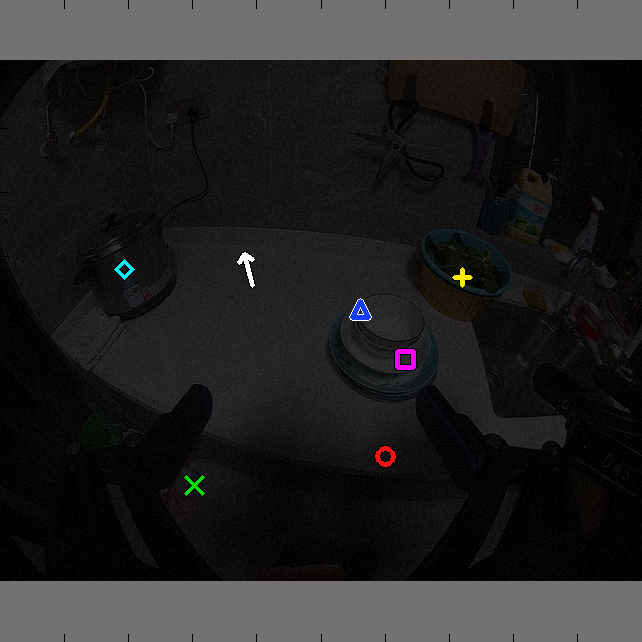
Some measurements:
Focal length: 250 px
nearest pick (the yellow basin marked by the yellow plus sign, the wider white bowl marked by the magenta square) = wider white bowl
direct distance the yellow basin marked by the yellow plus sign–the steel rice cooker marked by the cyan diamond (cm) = 81
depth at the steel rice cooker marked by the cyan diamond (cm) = 46
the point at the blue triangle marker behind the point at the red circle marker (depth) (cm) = 8
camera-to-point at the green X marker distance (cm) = 93
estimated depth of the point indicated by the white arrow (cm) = 77
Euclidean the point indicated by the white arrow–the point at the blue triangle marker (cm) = 50
